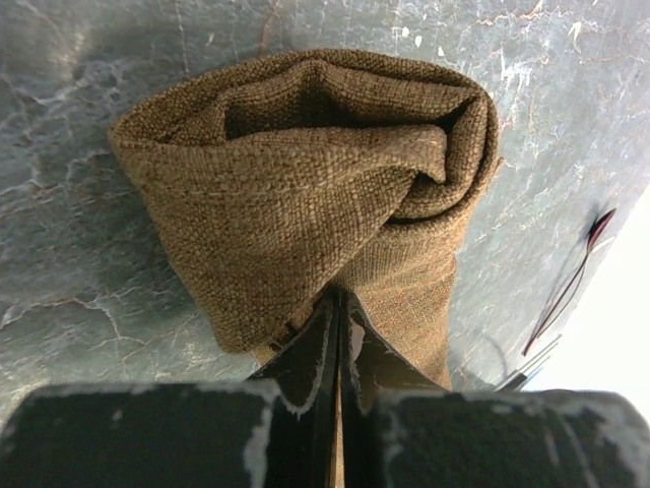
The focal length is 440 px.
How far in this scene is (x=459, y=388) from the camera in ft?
1.254

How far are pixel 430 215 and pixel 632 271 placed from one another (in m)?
0.758

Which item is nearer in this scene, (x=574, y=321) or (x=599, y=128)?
(x=599, y=128)

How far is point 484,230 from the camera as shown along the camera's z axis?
24.1cm

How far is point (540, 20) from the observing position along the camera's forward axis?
0.567 feet

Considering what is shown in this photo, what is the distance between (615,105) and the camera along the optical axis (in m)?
0.311

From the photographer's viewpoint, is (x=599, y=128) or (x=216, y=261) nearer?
(x=216, y=261)

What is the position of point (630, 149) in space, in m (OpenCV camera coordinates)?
(0.306, -0.094, 0.424)

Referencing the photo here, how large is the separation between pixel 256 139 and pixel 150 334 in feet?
0.193

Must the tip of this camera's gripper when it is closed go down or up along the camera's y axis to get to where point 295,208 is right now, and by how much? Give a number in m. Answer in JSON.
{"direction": "up", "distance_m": 0.026}

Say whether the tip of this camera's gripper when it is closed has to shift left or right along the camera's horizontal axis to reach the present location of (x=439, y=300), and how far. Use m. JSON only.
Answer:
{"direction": "right", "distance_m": 0.040}

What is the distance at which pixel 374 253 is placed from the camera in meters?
0.118

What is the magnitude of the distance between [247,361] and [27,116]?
0.097 m

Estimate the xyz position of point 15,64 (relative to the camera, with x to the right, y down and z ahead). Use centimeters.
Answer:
(-4.7, -2.7, 6.8)

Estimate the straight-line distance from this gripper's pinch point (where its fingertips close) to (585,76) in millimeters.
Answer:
203

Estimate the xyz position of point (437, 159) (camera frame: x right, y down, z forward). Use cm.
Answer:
(2.6, -1.9, 9.9)

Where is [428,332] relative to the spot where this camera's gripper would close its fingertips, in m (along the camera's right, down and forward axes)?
(0.038, 0.018, 0.033)

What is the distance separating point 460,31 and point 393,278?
0.083m

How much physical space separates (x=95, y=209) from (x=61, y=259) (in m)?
0.012

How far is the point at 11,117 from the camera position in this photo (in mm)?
71

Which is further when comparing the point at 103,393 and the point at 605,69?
the point at 605,69

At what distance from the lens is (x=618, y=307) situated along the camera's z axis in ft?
2.345

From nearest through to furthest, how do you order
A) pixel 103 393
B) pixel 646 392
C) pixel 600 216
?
1. pixel 103 393
2. pixel 600 216
3. pixel 646 392

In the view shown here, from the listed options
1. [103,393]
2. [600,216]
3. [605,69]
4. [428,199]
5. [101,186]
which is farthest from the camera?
[600,216]

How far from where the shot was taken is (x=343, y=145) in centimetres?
8.8

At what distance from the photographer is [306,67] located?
94mm

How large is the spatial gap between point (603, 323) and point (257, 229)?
823 millimetres
